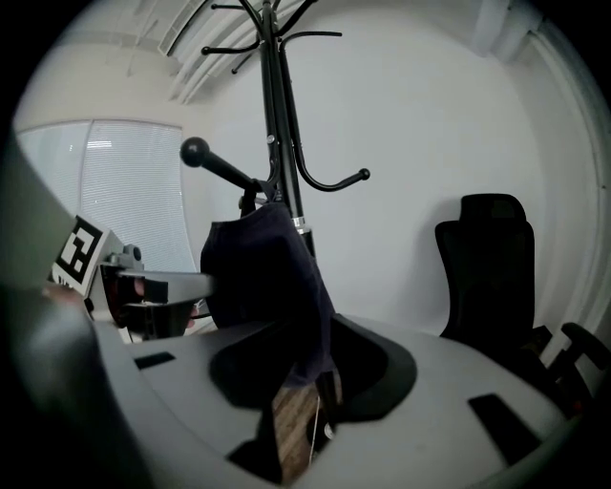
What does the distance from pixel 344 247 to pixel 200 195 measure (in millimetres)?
1441

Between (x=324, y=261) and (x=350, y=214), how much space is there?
338mm

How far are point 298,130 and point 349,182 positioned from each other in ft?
0.38

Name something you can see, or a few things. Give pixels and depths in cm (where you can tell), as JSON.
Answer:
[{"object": "cap", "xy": [263, 277]}, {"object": "rack", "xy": [277, 116], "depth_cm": 16.4}]

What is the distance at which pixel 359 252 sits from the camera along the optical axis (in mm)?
793

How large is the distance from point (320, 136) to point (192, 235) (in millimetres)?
1566

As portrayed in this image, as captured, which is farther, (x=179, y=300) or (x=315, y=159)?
(x=315, y=159)

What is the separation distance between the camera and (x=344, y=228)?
0.81m

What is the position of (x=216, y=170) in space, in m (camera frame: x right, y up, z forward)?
(-0.071, 0.056, 0.093)

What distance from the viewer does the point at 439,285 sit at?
610 millimetres

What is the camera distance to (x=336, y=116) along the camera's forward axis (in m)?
0.67

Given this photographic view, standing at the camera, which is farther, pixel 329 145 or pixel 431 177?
pixel 329 145

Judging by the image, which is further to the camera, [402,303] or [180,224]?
[180,224]

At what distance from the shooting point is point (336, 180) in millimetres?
768

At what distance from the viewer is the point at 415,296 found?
68.2cm

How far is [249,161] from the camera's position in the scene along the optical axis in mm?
1044

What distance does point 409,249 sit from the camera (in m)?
0.66

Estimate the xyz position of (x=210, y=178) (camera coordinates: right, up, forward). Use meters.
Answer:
(-0.937, 0.621, 1.164)
